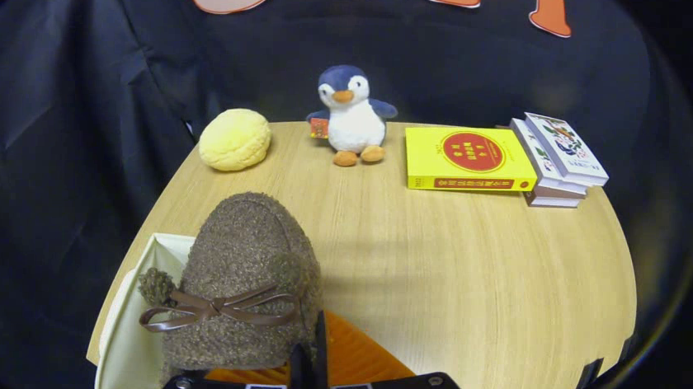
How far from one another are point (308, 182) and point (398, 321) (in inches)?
13.51

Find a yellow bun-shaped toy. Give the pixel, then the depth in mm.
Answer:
[234,139], 503 mm

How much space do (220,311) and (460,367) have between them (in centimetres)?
35.0

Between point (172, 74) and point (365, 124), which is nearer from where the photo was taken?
point (365, 124)

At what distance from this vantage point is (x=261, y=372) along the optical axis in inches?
3.04

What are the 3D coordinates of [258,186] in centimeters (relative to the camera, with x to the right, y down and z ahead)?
(-17.9, -1.9, 53.5)

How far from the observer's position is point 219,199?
0.511m

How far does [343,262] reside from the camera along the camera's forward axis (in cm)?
40.7

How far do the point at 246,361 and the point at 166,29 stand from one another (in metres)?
1.011

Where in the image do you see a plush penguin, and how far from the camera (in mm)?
(351, 115), 519 mm

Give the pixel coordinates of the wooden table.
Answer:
(473,283)

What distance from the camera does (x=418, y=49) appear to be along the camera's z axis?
0.572 metres

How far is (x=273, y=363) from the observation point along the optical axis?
3.31 inches

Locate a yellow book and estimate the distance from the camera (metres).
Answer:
(469, 158), 0.498 metres

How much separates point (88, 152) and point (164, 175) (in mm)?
375

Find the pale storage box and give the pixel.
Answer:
(134, 341)

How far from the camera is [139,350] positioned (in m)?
0.192

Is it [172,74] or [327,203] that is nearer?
[327,203]

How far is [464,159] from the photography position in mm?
497

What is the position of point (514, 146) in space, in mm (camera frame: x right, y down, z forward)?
(372, -122, 504)

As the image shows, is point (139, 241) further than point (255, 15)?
No

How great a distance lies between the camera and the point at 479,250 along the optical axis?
0.413 m
